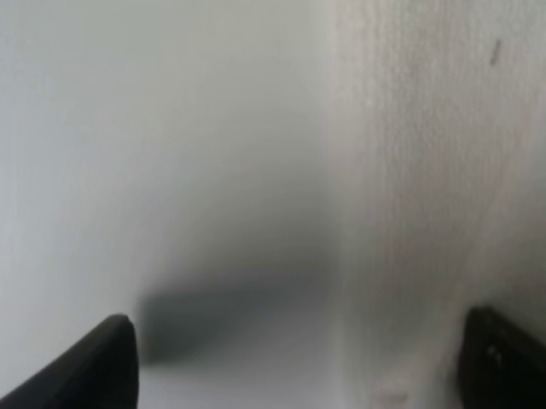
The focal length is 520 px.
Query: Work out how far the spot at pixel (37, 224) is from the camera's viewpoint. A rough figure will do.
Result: 11 centimetres
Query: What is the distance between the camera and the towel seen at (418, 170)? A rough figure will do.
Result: 11 centimetres
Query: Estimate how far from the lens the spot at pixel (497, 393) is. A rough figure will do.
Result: 10 centimetres
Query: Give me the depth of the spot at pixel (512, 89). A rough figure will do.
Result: 11 centimetres
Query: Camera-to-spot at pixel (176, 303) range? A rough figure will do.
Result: 12 centimetres
